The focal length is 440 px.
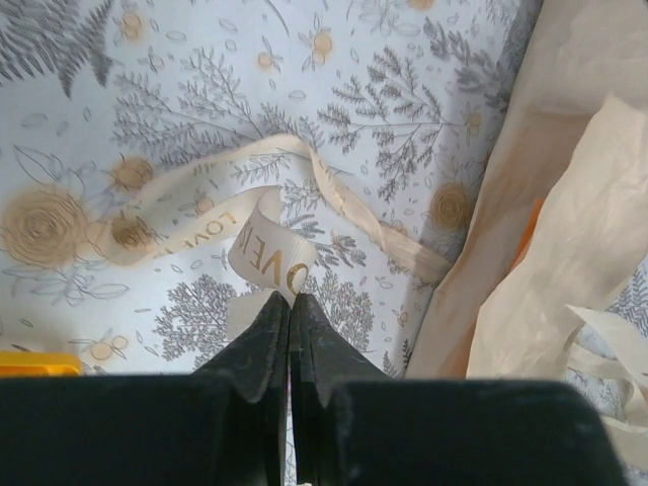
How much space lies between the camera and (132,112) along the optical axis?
241 millimetres

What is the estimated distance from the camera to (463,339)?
12.10 inches

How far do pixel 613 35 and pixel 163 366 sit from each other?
374 mm

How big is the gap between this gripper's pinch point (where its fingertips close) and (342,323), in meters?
0.175

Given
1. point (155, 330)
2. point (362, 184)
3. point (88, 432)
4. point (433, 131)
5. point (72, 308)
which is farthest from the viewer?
point (433, 131)

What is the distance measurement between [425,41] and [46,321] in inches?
12.17

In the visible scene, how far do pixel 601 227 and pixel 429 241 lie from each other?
12.0 cm

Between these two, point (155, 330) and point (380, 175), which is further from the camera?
point (380, 175)

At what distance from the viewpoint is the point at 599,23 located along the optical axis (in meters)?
0.311

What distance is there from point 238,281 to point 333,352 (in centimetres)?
19.9

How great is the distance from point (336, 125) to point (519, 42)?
0.180 meters

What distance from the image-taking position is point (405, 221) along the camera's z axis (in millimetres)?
330

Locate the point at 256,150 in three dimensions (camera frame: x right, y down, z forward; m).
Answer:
(-0.043, -0.059, 0.275)

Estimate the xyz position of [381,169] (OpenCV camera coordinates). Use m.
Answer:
(0.041, -0.053, 0.315)

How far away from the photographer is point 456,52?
331mm

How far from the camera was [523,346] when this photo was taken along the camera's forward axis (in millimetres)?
324

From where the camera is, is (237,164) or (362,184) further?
(362,184)

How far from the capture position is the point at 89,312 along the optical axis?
0.801ft

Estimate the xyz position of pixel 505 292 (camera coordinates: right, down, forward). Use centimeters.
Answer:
(12.3, 3.3, 30.1)

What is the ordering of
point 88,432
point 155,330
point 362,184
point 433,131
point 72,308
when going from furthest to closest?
point 433,131 → point 362,184 → point 155,330 → point 72,308 → point 88,432

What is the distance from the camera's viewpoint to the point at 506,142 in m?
0.327

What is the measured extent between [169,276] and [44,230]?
2.85 inches

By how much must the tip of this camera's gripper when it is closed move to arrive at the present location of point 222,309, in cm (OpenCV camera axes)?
(-5.6, 2.2, 12.9)

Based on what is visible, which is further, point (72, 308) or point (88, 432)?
point (72, 308)

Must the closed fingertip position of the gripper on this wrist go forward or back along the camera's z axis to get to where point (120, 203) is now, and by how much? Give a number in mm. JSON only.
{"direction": "forward", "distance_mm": 96}

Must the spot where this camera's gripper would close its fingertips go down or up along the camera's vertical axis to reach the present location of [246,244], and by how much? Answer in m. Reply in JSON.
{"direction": "up", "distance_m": 0.020}

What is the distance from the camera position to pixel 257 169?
0.906 ft
